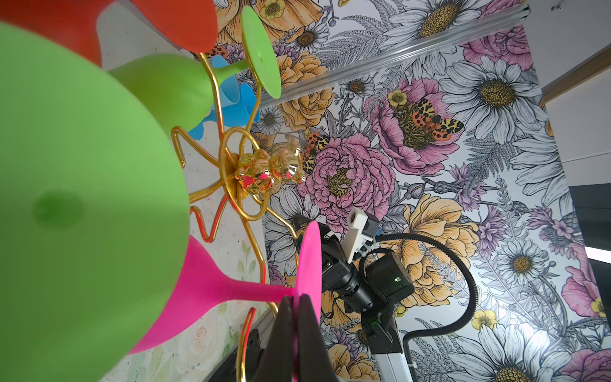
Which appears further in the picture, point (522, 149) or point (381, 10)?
point (522, 149)

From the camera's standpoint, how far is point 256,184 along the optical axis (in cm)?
16.2

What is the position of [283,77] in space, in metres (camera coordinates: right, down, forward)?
(-0.082, -0.392, 0.804)

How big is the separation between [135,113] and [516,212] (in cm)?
93.6

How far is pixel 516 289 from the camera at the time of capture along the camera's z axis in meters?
0.69

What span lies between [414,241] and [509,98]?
1.661 ft

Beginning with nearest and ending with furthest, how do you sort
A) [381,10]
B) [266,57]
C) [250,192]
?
[250,192], [266,57], [381,10]

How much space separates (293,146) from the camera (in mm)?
153

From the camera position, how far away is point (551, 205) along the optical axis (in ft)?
2.23

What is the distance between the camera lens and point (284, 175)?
0.15 metres

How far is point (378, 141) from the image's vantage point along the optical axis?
806 mm

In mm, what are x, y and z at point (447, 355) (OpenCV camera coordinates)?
(444, 479, 734)

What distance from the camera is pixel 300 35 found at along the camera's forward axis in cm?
62.9

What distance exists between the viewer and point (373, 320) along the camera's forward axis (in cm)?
41.8

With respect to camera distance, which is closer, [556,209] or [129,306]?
[129,306]

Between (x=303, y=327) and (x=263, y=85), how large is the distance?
175 millimetres
